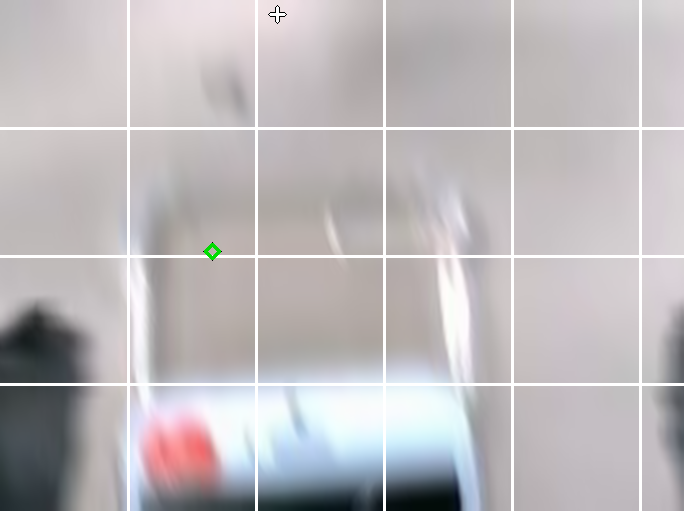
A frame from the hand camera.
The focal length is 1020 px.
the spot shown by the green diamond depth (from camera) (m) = 0.173
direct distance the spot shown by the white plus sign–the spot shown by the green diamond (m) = 0.047
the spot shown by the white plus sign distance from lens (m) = 0.187
